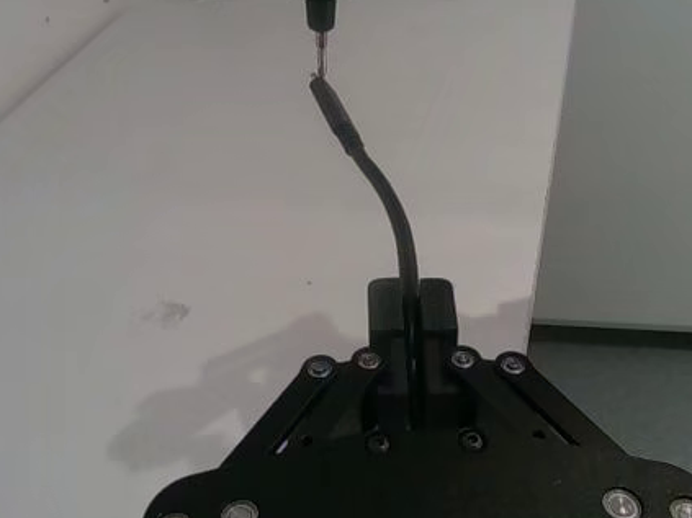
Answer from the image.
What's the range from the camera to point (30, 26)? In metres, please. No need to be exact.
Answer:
It's 0.66 m away.
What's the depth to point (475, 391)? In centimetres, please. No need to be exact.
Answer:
I'd estimate 14 cm.
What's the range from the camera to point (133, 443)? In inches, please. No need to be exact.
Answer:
Roughly 13 in from the viewpoint.
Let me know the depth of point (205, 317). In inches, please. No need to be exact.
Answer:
Roughly 15 in from the viewpoint.
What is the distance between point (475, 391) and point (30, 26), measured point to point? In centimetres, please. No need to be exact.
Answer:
Straight line: 68 cm.
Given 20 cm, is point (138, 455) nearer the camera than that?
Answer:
no
